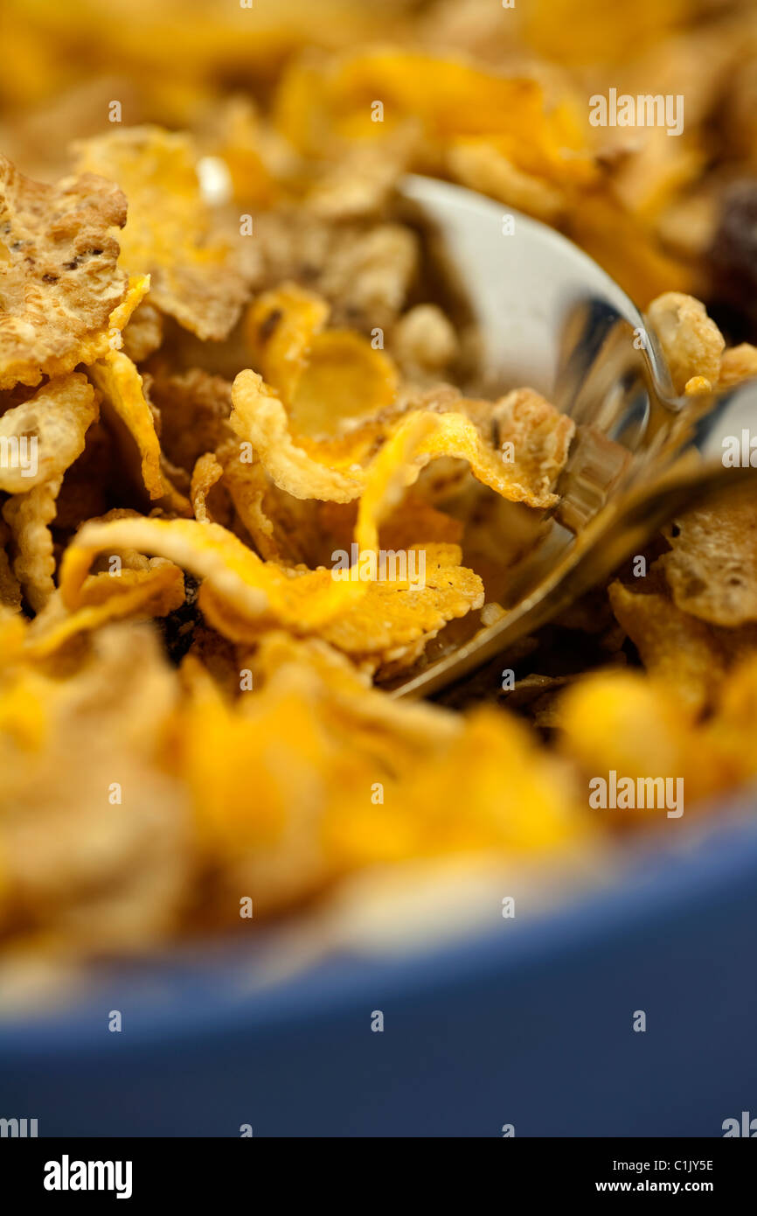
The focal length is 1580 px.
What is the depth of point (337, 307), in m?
0.15
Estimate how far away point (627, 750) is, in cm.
9.9
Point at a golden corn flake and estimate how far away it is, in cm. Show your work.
Position in the image: (349, 471)
Endpoints: (232, 427), (545, 476)
Size in the image = √((545 - 232)² + (476 - 427)²) = 317 px
Actual size ≈ 2.5 cm
Depth = focal length × actual size / size in the image = 1580 × 2.5 / 317 = 12.5 cm
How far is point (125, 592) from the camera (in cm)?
11.8
